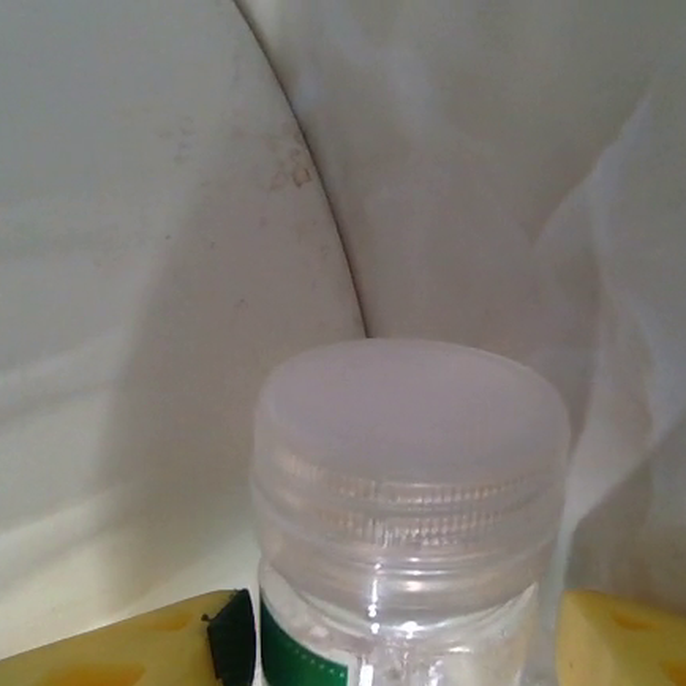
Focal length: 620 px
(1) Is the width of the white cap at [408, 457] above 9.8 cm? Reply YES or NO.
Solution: NO
